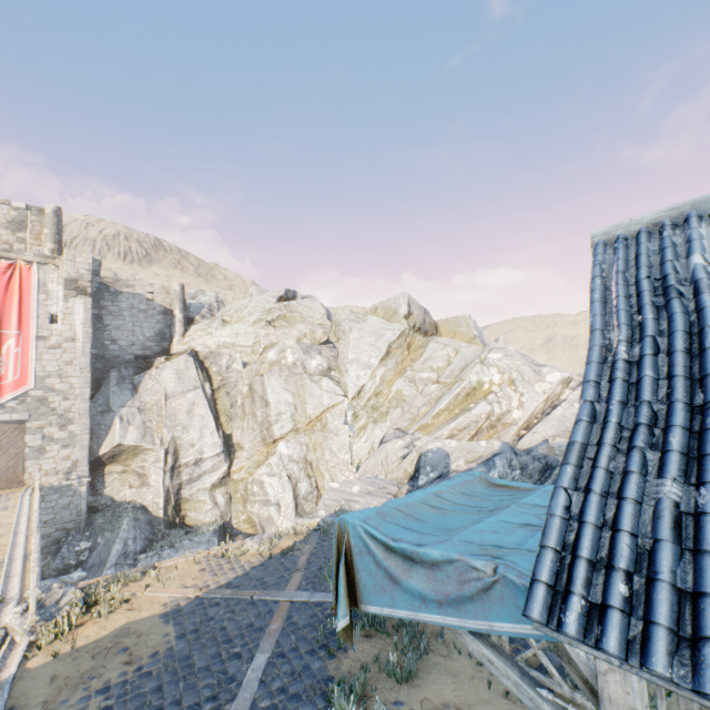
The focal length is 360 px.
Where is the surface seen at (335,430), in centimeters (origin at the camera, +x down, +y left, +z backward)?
(495, 127, -2314)

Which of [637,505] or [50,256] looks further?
[50,256]

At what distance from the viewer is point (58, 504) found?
71.6ft

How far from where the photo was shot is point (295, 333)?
98.6ft

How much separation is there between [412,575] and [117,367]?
98.0 ft

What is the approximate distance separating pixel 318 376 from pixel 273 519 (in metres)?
9.61

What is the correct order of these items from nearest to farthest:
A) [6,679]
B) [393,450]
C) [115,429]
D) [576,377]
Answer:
[6,679], [393,450], [115,429], [576,377]

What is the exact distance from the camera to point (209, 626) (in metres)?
7.54

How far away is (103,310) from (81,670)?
26447mm

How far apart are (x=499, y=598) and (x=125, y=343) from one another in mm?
31197

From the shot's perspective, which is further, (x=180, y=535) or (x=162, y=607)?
(x=180, y=535)

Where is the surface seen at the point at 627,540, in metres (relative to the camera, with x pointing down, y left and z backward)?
(1.05, -1.54, -2.00)

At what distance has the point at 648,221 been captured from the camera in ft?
12.0

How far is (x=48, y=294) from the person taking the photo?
22.5m

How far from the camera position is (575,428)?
2.68 metres

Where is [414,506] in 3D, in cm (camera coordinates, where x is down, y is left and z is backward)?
(219, -86, -514)

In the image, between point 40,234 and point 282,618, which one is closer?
point 282,618

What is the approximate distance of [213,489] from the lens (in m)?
24.2

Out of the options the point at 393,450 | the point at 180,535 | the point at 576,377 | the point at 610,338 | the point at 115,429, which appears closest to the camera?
the point at 610,338

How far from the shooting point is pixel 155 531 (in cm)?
2217

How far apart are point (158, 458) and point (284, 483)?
9336mm

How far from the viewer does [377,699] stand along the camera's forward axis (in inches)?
213

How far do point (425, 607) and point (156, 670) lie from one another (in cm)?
587
